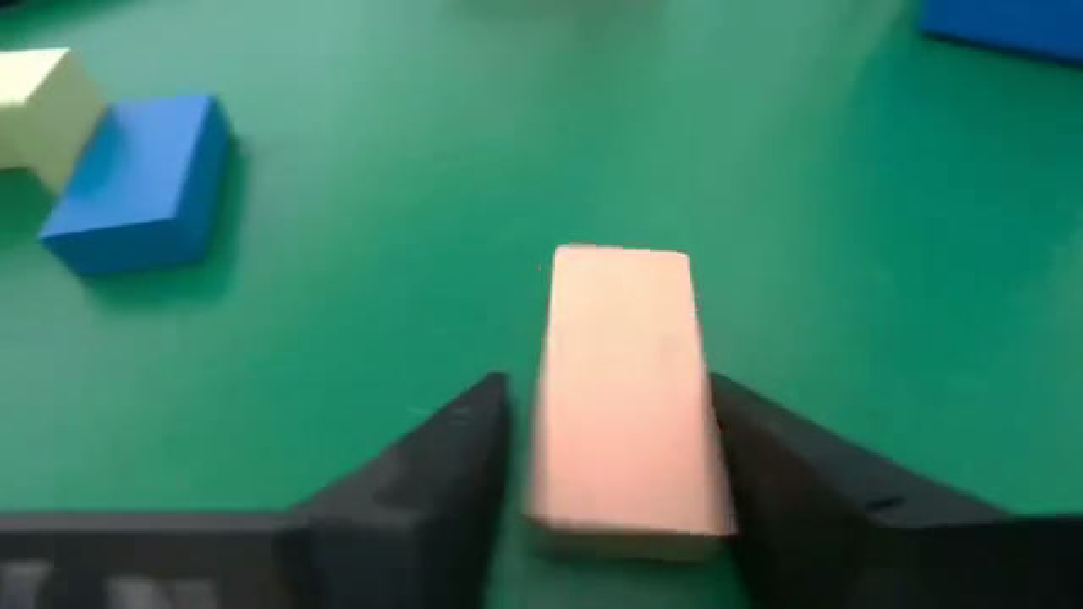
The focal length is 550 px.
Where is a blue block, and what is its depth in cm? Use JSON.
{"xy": [132, 213], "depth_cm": 12.2}
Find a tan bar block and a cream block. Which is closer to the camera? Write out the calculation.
Tan bar block: at (630, 491), depth ~ 8.3 cm
Cream block: at (51, 98), depth ~ 13.2 cm
Comparison: 8.3 < 13.2
Closer to the camera: tan bar block
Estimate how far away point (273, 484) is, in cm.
9.6
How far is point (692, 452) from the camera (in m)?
0.087
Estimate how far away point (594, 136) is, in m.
0.161
